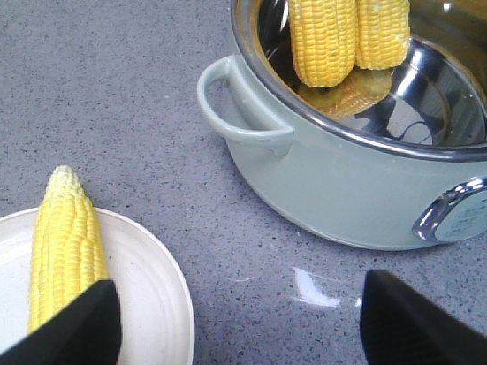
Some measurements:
Input: Would you say the pot is left or right of the gripper?
Output: right
Input: Which lies nearer to the arm's fingertips, the cob seen at column 322, row 24 or the plate?
Output: the plate
Input: How far forward along the gripper's pointing direction does the pot sit relative to the gripper's fingertips?
Output: 13 cm
